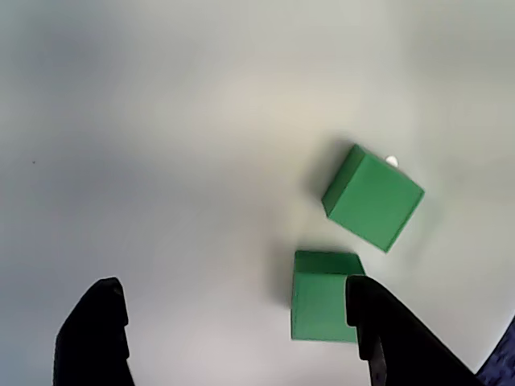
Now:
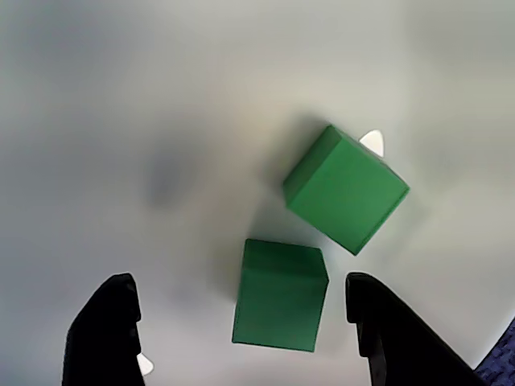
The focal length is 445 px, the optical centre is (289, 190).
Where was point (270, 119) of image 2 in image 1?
[305, 144]
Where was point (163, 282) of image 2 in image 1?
[225, 291]
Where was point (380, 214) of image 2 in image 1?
[403, 214]
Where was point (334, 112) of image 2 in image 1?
[357, 133]
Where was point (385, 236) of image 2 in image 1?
[411, 234]
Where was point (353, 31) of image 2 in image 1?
[366, 62]
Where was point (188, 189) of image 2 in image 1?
[241, 209]
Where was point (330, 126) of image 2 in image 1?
[355, 145]
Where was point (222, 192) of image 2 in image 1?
[270, 209]
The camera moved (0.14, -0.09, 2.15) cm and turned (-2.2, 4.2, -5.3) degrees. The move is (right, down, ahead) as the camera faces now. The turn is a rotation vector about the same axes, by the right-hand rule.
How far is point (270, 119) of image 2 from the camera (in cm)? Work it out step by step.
Same point in image 1: (305, 144)
Lens distortion: small
Corrected for the turn = (305, 144) rotated by (2.2, -4.2, 5.3) degrees = (277, 127)
Shift in y = 127 - 119 = 8 px, too small to triangulate
Estimated depth ≈ 11.1 cm
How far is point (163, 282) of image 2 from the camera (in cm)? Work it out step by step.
Same point in image 1: (225, 291)
Lens distortion: too large to triangulate
Estimated depth ≈ 11.7 cm
